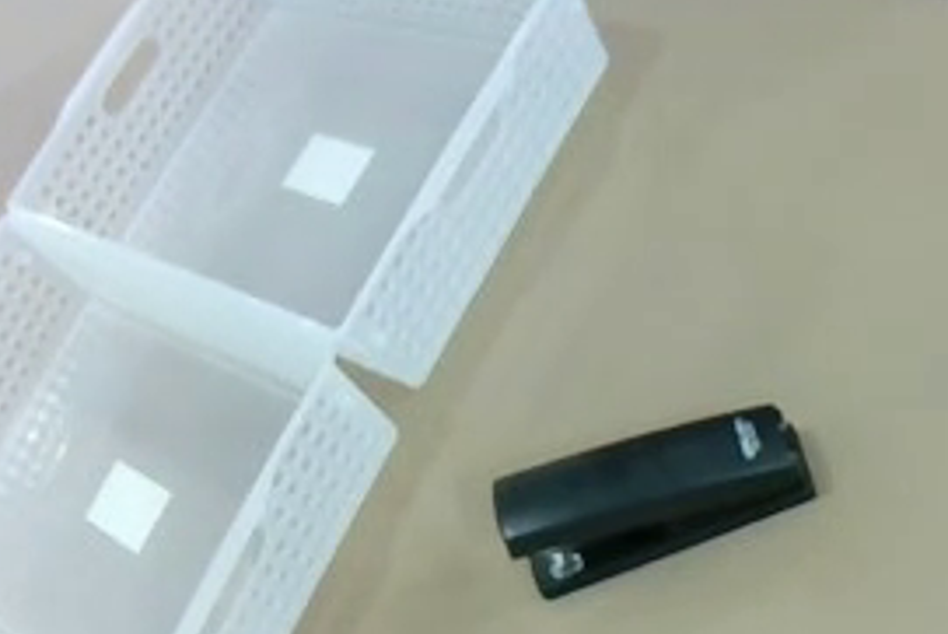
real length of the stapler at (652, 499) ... 11.5 cm
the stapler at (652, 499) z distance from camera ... 46.3 cm
